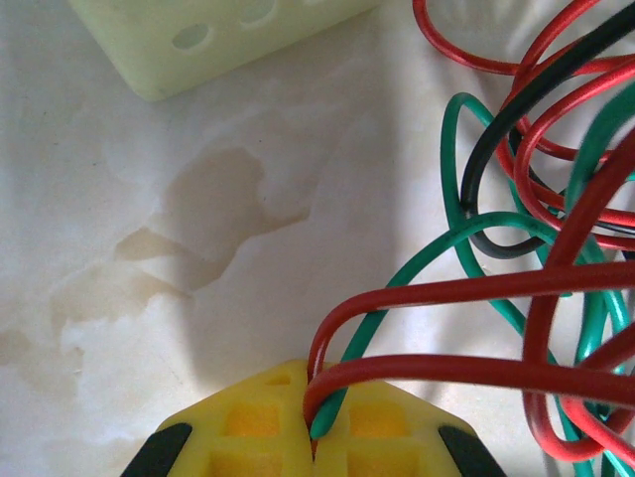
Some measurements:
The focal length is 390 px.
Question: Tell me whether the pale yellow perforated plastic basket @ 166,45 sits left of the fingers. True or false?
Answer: true

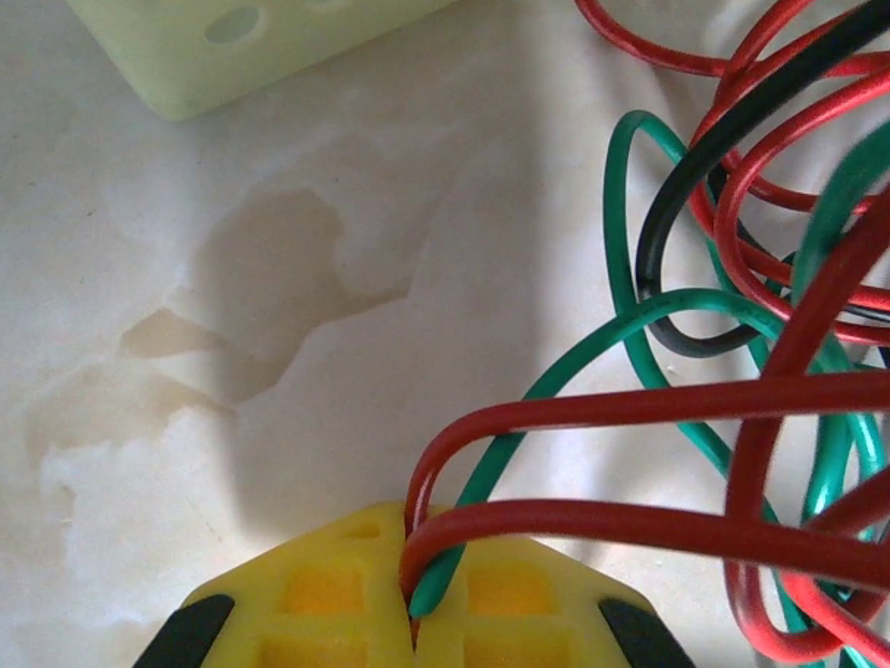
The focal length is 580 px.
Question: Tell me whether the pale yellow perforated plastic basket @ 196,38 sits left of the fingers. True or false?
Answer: true

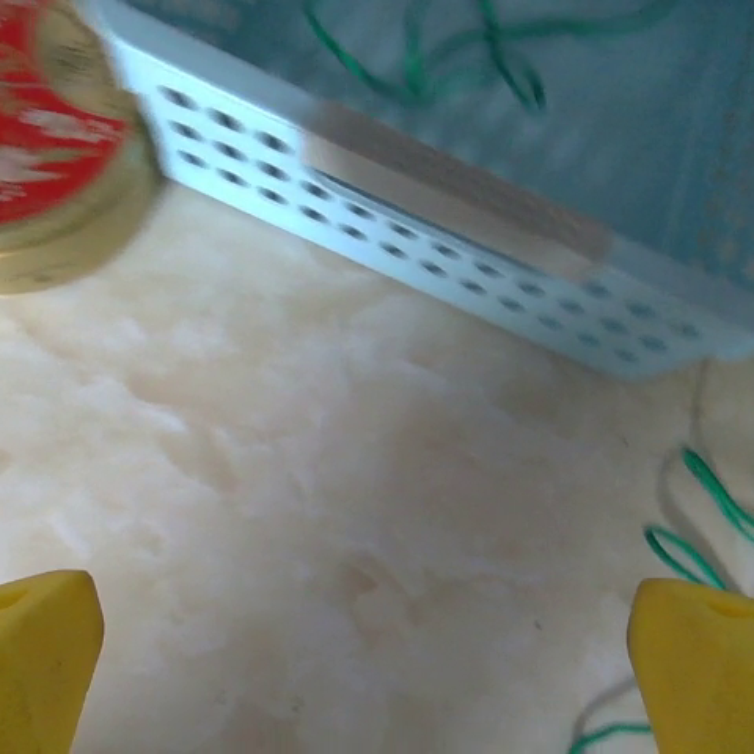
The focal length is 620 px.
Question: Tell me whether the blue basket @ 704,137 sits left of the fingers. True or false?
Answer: false

